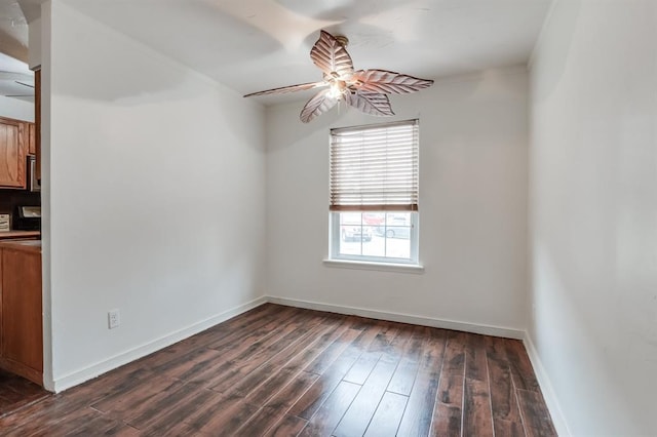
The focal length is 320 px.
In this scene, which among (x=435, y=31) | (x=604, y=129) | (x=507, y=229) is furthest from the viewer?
(x=507, y=229)

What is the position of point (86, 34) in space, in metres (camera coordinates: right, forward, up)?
(-1.64, 2.17, 1.25)

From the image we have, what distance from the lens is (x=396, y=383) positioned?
7.13 ft

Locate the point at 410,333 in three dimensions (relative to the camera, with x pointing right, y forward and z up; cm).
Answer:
(77, 304, -110)

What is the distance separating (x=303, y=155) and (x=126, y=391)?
2744 mm

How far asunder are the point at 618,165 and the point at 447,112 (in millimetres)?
2165

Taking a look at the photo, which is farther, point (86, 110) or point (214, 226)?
point (214, 226)

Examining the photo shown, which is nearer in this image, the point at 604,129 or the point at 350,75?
the point at 604,129

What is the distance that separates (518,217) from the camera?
2.88 m

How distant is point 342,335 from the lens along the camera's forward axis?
299cm

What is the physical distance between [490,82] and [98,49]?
3183 millimetres

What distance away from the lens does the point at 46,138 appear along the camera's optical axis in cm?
202

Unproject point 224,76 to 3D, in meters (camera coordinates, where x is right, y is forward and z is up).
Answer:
(-1.01, 3.10, 1.37)

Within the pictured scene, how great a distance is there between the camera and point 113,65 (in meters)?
2.34

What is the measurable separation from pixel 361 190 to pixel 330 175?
1.36 feet

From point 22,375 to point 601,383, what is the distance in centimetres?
336

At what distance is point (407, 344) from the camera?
110 inches

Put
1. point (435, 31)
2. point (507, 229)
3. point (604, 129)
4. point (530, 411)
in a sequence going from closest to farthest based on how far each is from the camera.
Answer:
1. point (604, 129)
2. point (530, 411)
3. point (435, 31)
4. point (507, 229)

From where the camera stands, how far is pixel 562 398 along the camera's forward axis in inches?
67.4

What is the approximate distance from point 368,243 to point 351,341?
3.68 ft

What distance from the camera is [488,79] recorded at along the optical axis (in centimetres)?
295

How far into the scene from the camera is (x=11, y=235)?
11.9ft

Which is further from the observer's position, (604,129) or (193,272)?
(193,272)
